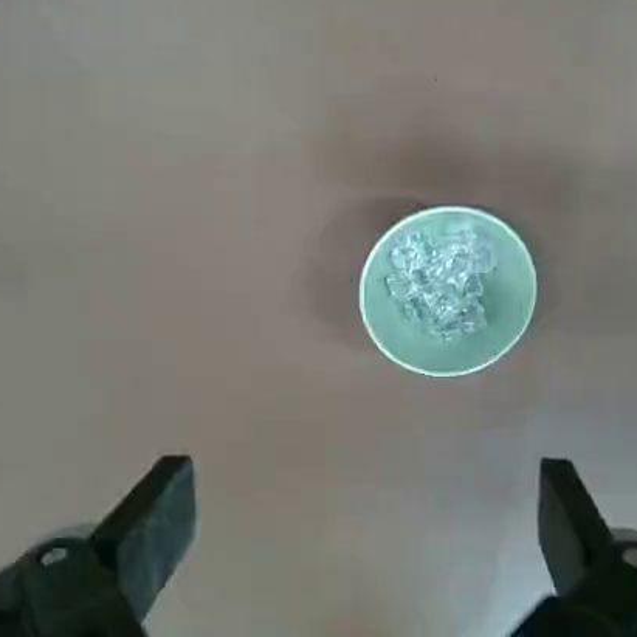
Q: Report fingertip-to-small green bowl at (x=450, y=293) range.
A: The small green bowl at (x=450, y=293) is 27.9 centimeters away.
